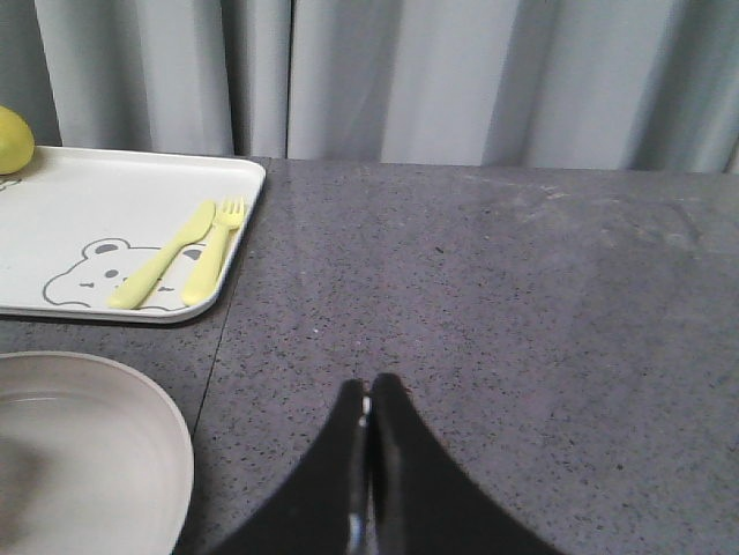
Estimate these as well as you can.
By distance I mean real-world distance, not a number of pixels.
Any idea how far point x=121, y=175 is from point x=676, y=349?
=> About 52.0 cm
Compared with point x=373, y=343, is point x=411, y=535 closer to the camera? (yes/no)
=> Yes
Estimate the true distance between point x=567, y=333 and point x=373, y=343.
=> About 14.4 cm
